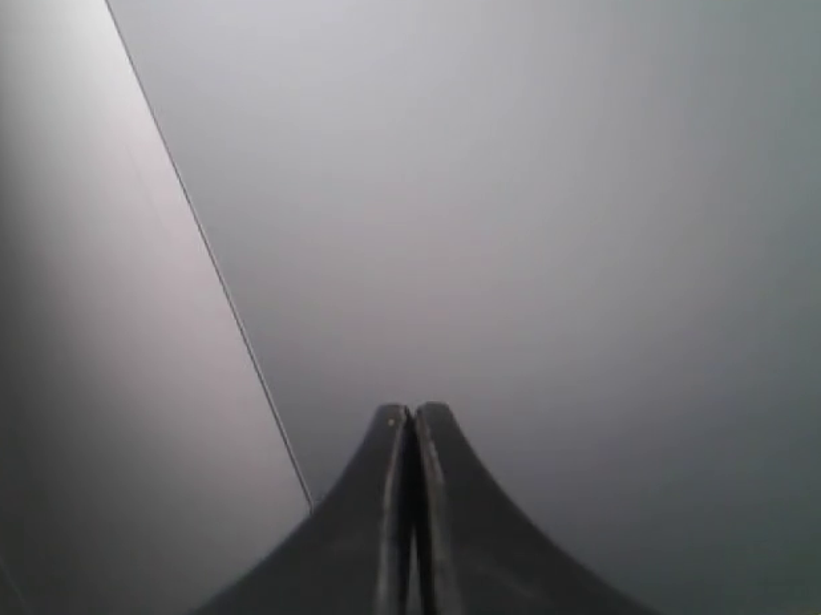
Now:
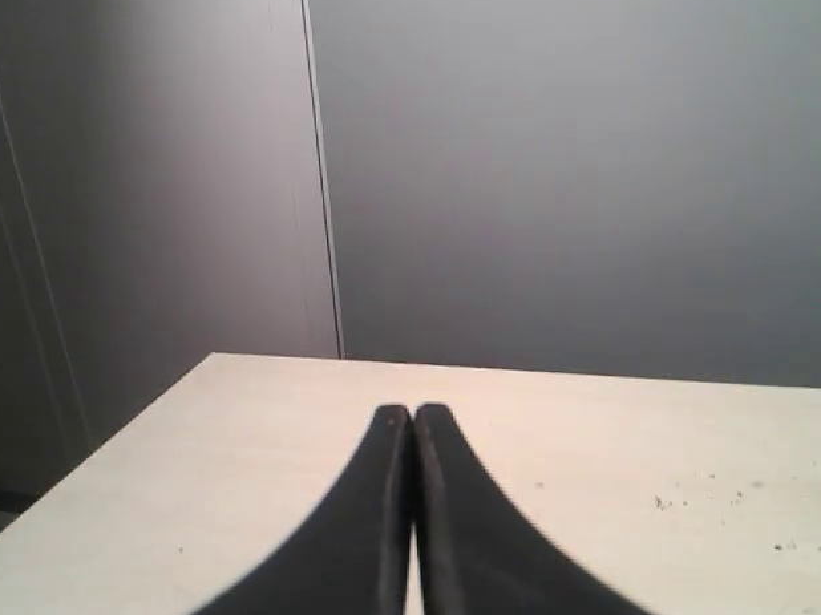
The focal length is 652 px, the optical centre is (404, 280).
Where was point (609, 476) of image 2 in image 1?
out of view
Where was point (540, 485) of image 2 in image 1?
out of view
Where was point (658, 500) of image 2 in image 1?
out of view
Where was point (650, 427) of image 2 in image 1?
out of view
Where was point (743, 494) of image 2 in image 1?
out of view
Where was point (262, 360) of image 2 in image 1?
out of view
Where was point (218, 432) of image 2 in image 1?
out of view
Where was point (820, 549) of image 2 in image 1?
out of view
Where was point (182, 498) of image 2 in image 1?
out of view
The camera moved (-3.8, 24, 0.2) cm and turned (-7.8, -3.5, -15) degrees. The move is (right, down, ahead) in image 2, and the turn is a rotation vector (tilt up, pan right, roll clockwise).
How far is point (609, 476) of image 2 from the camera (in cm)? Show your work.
In image 1: out of view, so can't triangulate
Depth by eye ≈ 52.9 cm
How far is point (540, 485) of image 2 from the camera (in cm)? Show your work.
In image 1: out of view, so can't triangulate
Depth by eye ≈ 52.1 cm
